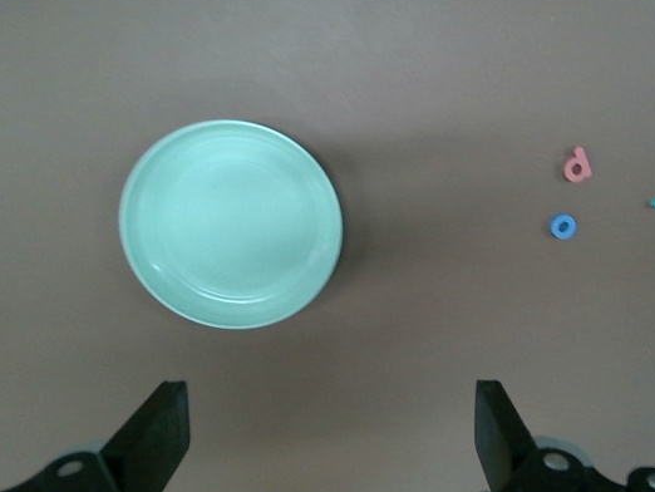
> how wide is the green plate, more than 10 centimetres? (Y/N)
Y
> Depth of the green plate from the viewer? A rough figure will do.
Somewhere near 46 centimetres.
